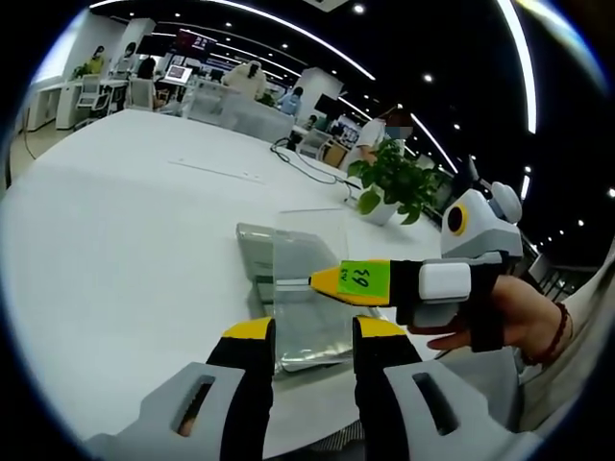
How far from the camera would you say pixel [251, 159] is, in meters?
0.687
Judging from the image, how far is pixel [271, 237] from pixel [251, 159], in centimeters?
47.0
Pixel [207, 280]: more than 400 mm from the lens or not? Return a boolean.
false
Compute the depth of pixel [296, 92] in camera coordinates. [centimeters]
347.8
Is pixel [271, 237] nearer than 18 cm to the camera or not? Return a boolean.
false
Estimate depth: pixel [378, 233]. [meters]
0.686
